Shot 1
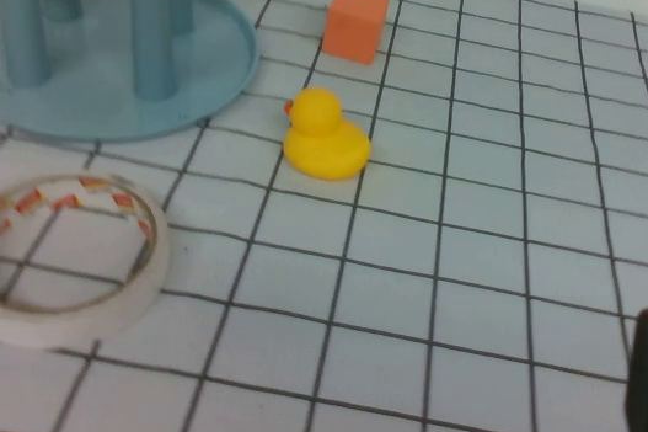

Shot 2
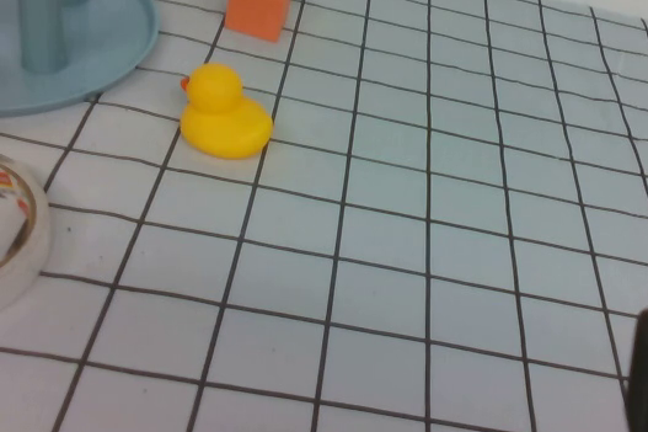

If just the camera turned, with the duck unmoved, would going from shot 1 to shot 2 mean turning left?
no
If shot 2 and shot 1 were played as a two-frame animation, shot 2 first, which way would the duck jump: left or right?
right
